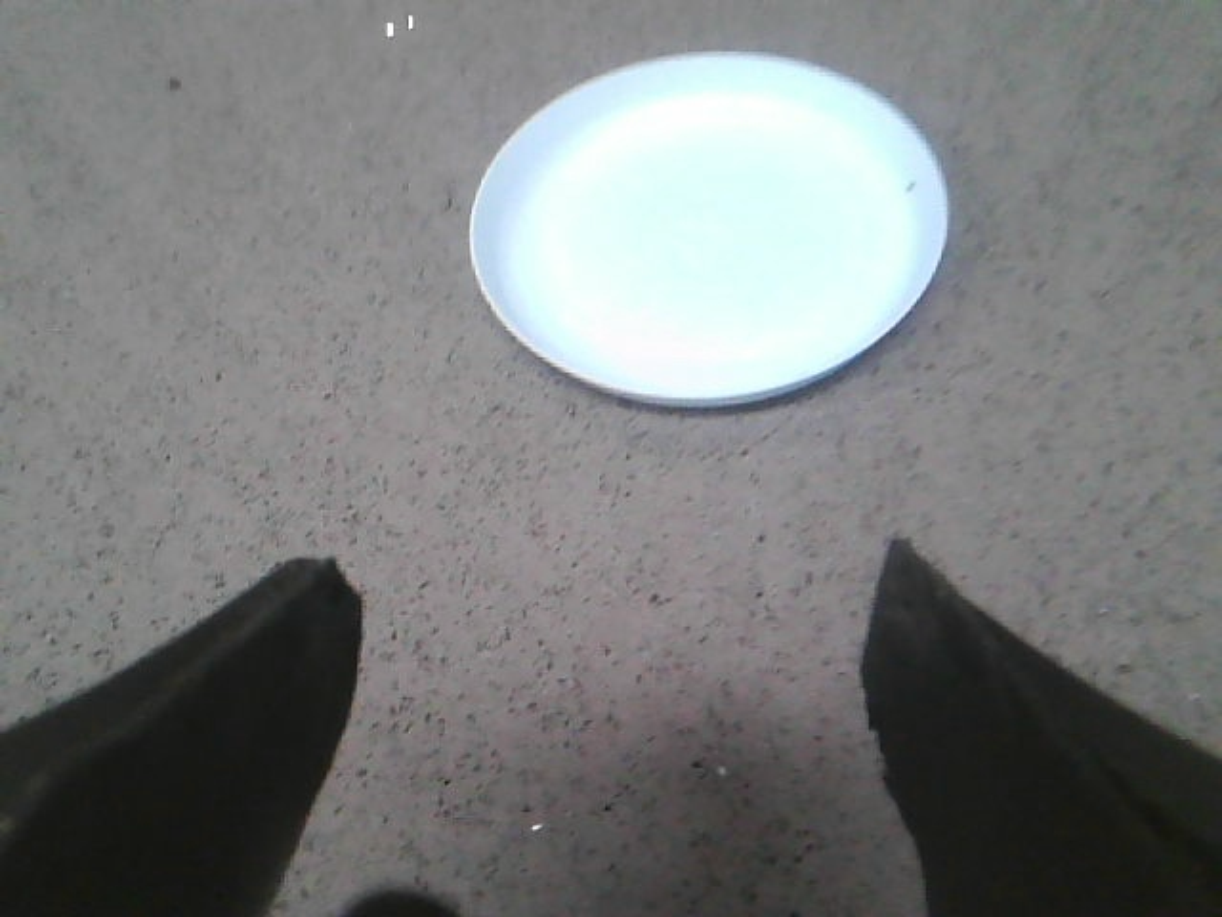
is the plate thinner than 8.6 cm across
No.

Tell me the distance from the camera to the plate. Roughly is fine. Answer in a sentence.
I'd say 38 cm.

